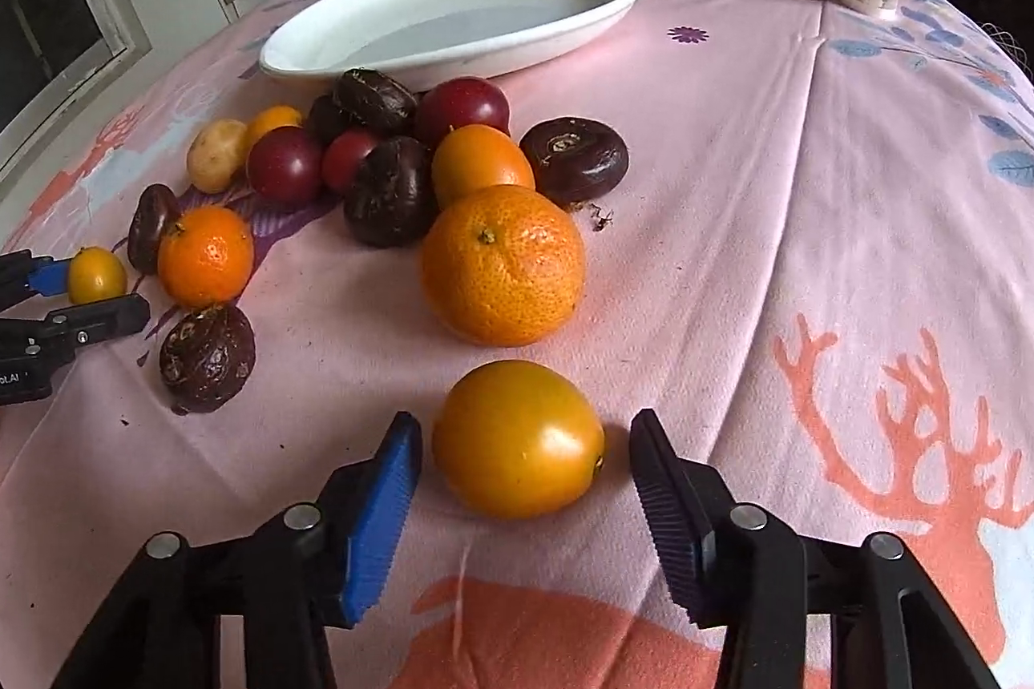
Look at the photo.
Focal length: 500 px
### Considering the gripper fingers open to 20 millimeters, is the small orange fruit at (x=504, y=256) too wide to fit between them?
A: No
B: Yes
B

### Up or down: where is the red fruit at (x=459, y=101) in the image relative to the small orange fruit at (x=504, y=256)?
A: up
B: down
A

